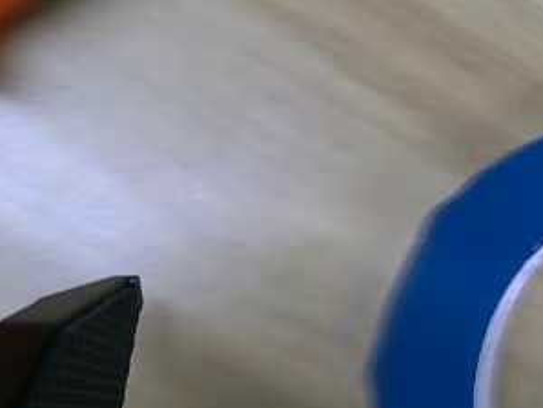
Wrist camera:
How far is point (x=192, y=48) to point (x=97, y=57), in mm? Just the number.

17

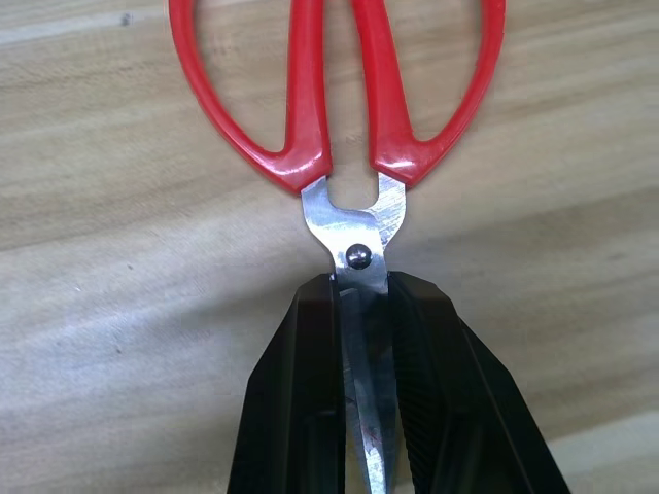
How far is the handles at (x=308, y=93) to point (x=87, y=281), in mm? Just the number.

72

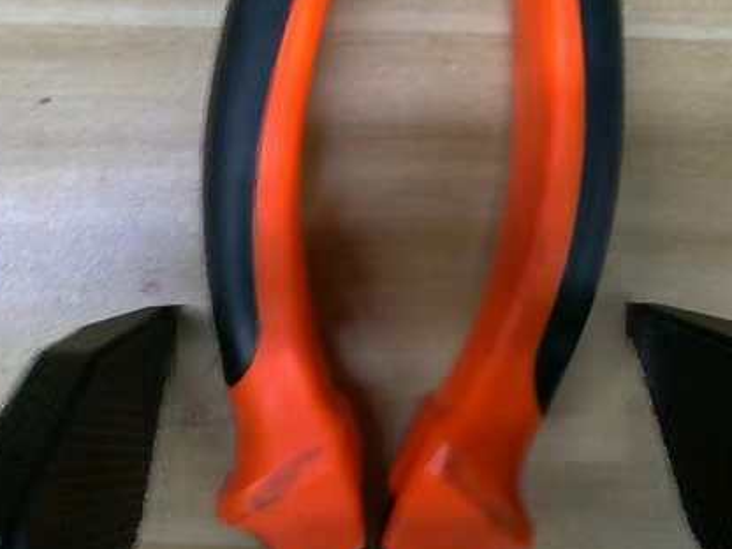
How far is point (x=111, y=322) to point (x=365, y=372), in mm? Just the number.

38

